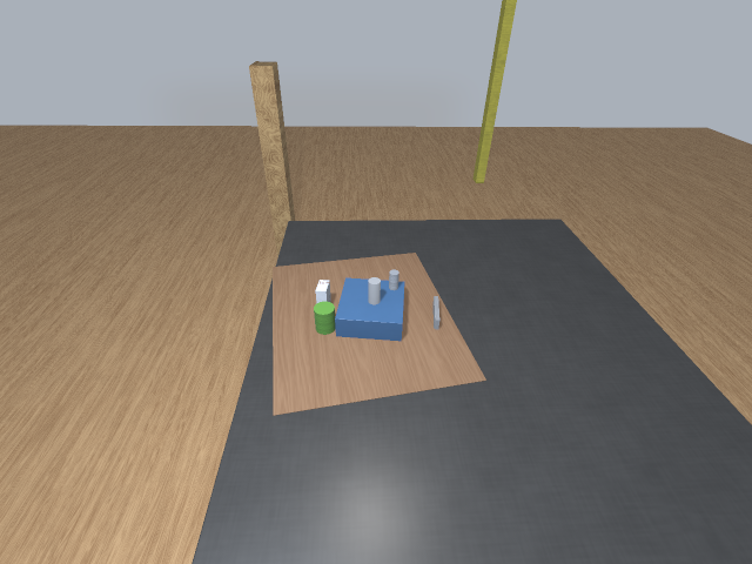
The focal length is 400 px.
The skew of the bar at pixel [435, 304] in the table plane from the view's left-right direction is 85°.
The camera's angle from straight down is 54°.
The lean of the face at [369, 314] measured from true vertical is 90°.
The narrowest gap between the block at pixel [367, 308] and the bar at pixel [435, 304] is 6 centimeters.
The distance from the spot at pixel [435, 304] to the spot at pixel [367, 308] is 14 centimeters.
